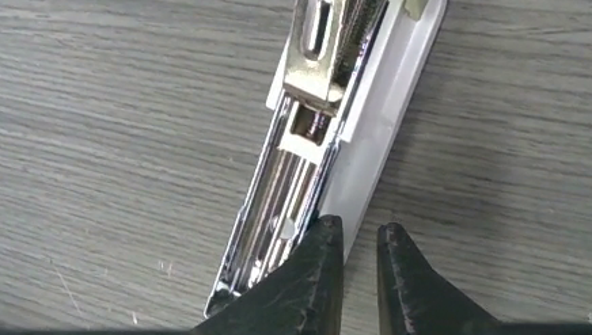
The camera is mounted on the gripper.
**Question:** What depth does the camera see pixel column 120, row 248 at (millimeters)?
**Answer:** 192 mm

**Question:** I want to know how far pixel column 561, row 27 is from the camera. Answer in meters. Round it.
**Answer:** 0.13 m

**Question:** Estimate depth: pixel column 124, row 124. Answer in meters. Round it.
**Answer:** 0.18 m

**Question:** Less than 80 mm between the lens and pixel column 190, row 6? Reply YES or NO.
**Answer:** NO

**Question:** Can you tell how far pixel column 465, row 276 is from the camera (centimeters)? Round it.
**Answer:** 15 cm

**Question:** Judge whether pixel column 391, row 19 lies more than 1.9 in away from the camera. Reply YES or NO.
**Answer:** YES

